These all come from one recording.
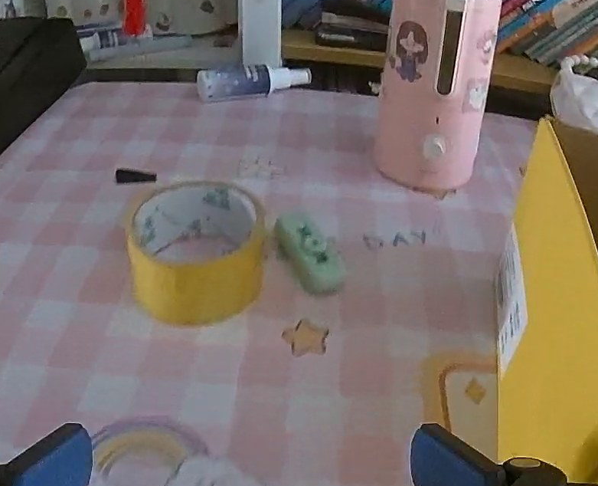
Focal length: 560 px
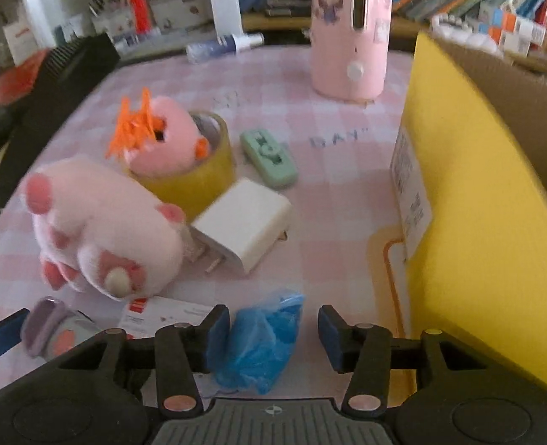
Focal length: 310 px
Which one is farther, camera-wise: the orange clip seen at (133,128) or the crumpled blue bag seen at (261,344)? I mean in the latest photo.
The orange clip
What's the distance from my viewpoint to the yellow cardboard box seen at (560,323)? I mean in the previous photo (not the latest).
21.2 cm
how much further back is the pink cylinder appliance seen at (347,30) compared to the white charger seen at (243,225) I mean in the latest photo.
7.0 cm
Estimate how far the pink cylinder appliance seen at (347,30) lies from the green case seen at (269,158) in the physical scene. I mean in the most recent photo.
15.4 cm
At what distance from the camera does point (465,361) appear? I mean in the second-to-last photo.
30.7 cm
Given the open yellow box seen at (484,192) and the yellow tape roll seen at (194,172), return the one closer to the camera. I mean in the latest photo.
The open yellow box
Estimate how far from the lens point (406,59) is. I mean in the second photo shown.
40.8 cm
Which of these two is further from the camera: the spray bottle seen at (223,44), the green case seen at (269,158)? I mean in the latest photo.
The spray bottle
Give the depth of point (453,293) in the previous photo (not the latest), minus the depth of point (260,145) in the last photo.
9.6 cm
